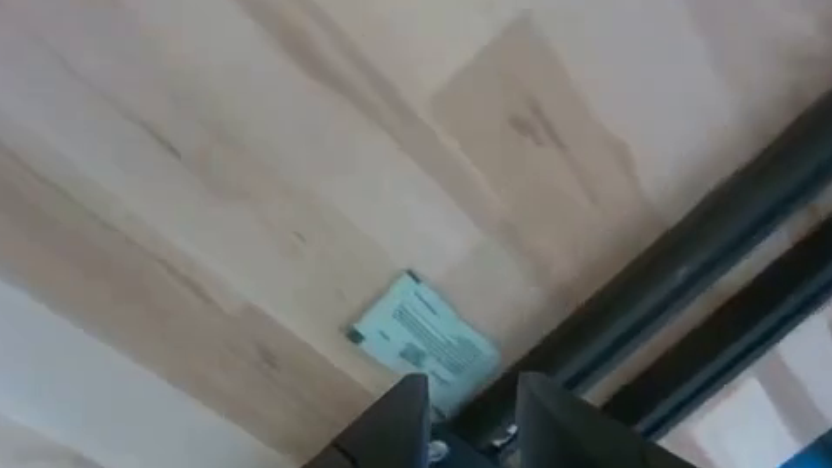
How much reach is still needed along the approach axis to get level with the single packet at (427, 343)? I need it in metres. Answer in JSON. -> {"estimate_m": 0.11}
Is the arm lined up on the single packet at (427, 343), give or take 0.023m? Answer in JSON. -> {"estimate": false}
